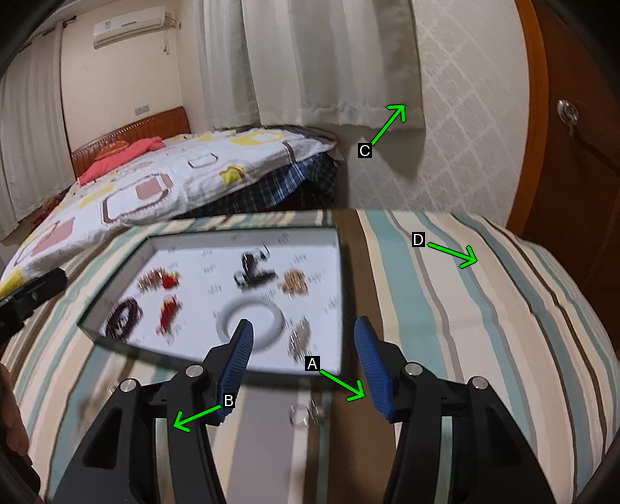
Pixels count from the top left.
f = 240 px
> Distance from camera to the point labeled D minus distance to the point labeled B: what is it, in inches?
9.2
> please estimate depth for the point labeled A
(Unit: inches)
6.8
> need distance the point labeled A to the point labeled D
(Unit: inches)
10.1
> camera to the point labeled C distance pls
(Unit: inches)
21.8
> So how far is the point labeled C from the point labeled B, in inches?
31.7
